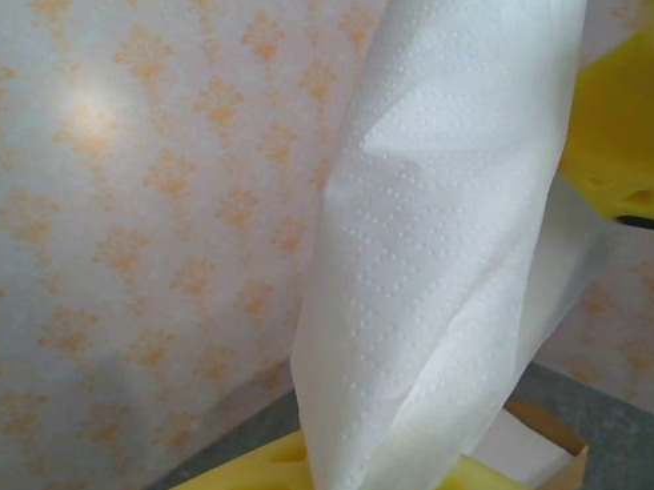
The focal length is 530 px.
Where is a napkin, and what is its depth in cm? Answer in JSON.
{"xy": [410, 357], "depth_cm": 6.5}
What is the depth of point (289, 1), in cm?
59.4
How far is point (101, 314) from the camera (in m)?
0.547
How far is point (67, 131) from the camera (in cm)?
47.5
